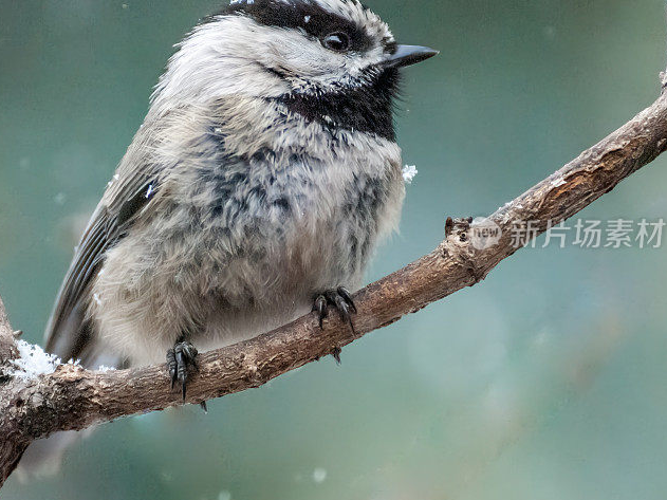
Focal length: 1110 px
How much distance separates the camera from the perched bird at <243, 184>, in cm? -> 21.4
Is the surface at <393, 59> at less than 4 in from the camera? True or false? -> false
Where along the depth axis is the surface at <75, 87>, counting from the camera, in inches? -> 9.8
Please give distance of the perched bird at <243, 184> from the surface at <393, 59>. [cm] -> 4.4
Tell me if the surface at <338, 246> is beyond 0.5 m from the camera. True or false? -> false
